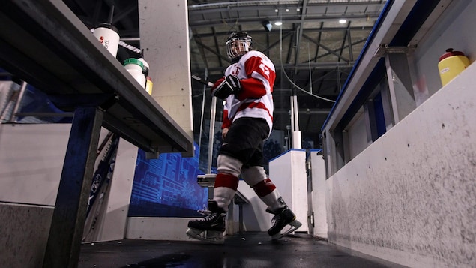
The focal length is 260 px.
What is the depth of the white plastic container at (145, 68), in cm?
98.3
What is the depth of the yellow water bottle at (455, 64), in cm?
76.3
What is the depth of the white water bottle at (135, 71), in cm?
91.7
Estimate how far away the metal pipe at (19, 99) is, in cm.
229.3
